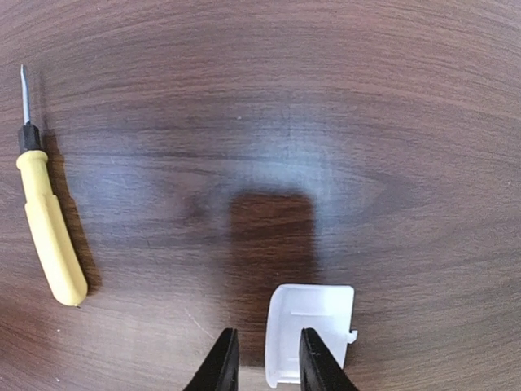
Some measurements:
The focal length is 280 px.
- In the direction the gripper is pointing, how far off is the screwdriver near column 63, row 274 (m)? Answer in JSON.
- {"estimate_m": 0.016}
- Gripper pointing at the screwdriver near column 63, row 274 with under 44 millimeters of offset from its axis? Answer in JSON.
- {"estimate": false}
